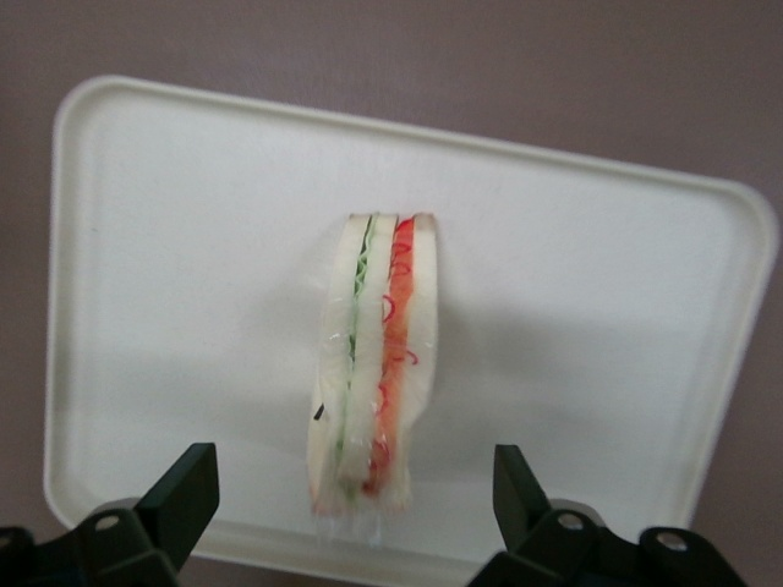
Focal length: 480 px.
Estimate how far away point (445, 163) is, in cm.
25.6
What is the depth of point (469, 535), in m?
0.295
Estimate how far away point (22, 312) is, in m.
0.278
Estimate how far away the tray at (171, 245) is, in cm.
28.0
